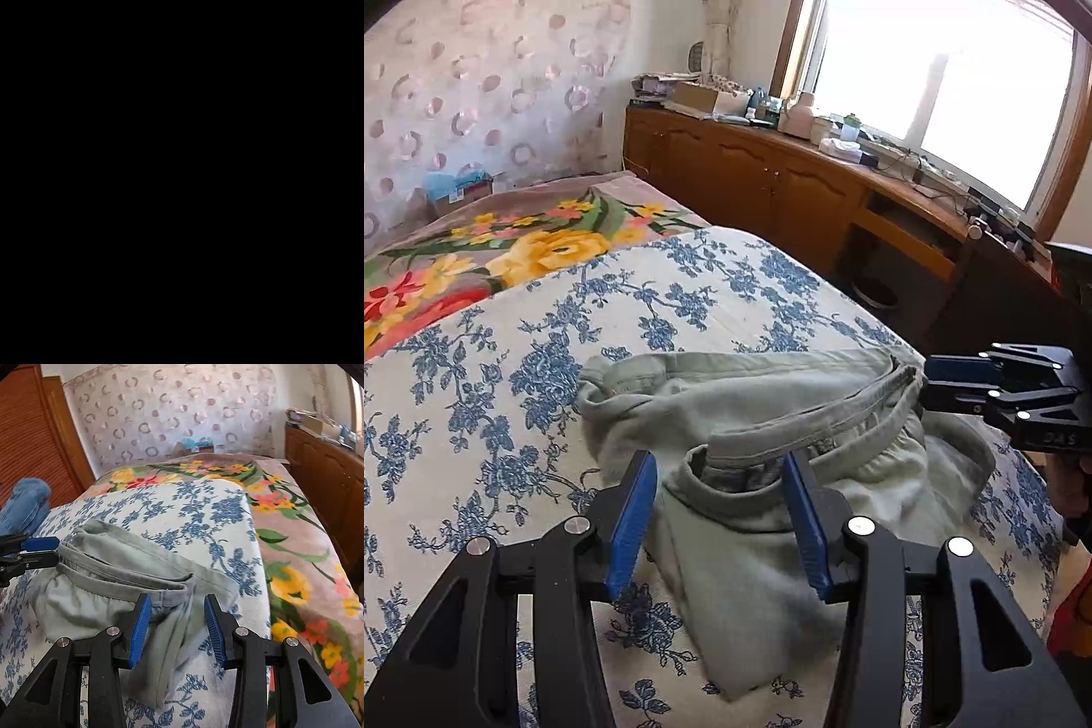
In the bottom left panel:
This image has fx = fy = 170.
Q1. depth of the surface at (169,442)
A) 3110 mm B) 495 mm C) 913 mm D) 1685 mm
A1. D) 1685 mm

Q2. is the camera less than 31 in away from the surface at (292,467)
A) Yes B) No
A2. B) No

